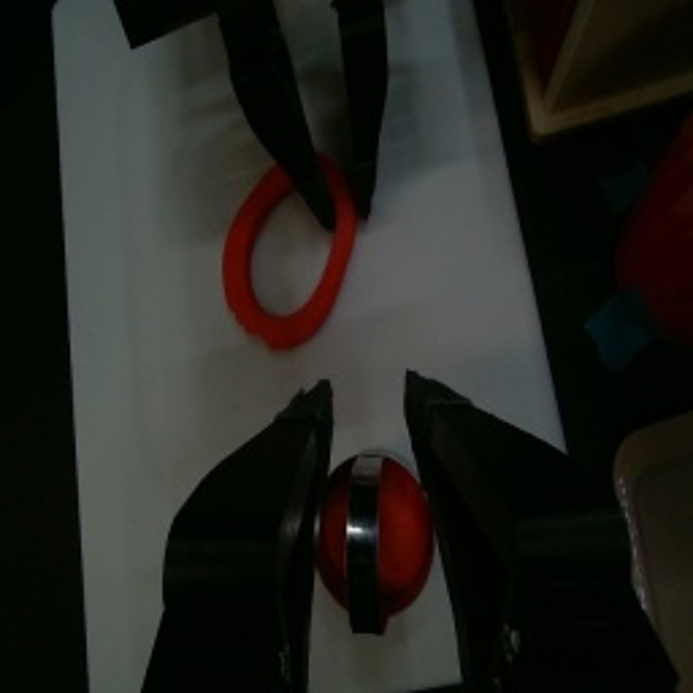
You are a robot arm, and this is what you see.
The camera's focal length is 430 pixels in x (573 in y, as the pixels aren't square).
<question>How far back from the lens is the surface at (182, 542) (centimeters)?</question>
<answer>around 7.1 cm</answer>
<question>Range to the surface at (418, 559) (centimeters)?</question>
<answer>around 17.9 cm</answer>
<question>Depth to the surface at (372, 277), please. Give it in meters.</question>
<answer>around 0.229 m</answer>
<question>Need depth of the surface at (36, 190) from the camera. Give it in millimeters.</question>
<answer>around 277 mm</answer>
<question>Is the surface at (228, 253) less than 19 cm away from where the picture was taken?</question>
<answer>no</answer>
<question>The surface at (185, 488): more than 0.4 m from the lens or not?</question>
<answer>no</answer>
